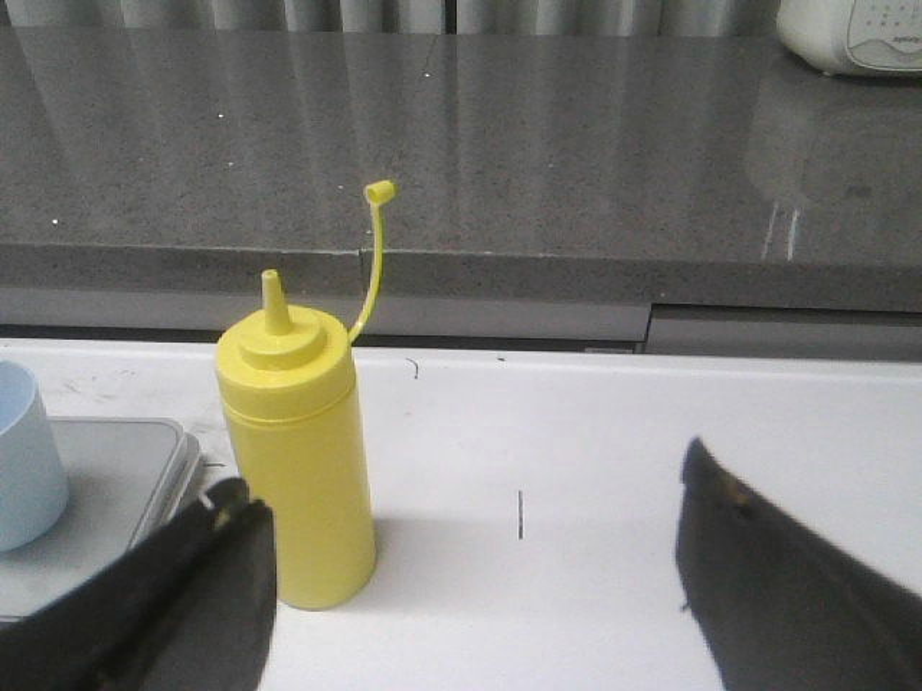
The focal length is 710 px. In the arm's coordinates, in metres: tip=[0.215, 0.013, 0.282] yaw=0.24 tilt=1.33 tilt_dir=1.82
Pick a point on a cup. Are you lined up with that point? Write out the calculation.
Cup: pixel (33, 478)
Where the gripper would land if it went straight down: below the image
Error right in the image ≈ -0.224 m
Error up in the image ≈ 0.176 m
Image right, in the arm's axes = (cos(yaw), sin(yaw)) = (cos(0.24), sin(0.24)) = (0.971, 0.238)
Image up, in the arm's axes = (-sin(yaw), cos(yaw)) = (-0.238, 0.971)
Move = error right · image right + error up · image up = -0.224 · (0.971, 0.238) + 0.176 · (-0.238, 0.971) = (-0.259, 0.118) m
Target = tip + move = (0.215, 0.013) + (-0.259, 0.118) = (-0.044, 0.131) m
Distance to move = √((-0.259)² + 0.118²) = 0.285 m
Lined up (within 0.02 m)? 0.285 ≥ 0.02, so no
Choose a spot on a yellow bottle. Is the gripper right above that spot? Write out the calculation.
Yellow bottle: pixel (285, 367)
Where the gripper would land if it went straight down: below the image
Error right in the image ≈ -0.081 m
Error up in the image ≈ 0.165 m
Image right, in the arm's axes = (cos(yaw), sin(yaw)) = (cos(0.24), sin(0.24)) = (0.971, 0.238)
Image up, in the arm's axes = (-sin(yaw), cos(yaw)) = (-0.238, 0.971)
Move = error right · image right + error up · image up = -0.081 · (0.971, 0.238) + 0.165 · (-0.238, 0.971) = (-0.118, 0.141) m
Target = tip + move = (0.215, 0.013) + (-0.118, 0.141) = (0.097, 0.154) m
Distance to move = √((-0.118)² + 0.141²) = 0.184 m
Lined up (within 0.02 m)? 0.184 ≥ 0.02, so no
